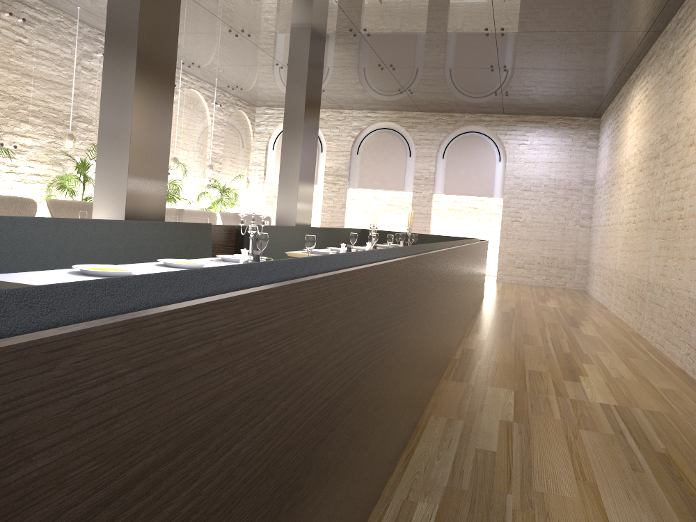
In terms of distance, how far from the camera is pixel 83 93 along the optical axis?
373 inches

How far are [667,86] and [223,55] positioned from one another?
23.3 ft

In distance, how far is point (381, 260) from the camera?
2754mm

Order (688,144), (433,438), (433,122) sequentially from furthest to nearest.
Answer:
(433,122)
(688,144)
(433,438)

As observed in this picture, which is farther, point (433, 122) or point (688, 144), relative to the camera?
point (433, 122)

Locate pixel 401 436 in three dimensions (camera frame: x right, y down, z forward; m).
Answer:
(0.26, 0.84, 3.01)

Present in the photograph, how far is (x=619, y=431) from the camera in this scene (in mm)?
3742

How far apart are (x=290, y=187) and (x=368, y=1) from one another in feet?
9.15

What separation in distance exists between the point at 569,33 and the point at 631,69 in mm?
2085

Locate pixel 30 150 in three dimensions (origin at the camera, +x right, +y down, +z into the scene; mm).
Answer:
(-4455, -1550, 8587)

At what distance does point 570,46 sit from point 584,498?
753 centimetres

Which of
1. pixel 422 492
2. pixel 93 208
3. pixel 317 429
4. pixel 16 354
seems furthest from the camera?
pixel 93 208

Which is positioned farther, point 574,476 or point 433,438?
point 433,438

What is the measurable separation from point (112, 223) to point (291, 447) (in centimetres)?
320

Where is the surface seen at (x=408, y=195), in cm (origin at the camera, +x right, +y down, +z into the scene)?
(162, -175, 1633)

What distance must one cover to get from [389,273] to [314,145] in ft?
24.1

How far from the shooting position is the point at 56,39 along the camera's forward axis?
8792 mm

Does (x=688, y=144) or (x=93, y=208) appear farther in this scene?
(x=688, y=144)

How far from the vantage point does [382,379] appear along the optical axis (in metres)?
2.40

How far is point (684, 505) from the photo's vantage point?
2754 millimetres

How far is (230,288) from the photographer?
1.31 m

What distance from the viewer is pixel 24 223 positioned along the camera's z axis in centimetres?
343

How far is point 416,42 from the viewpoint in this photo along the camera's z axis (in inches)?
357
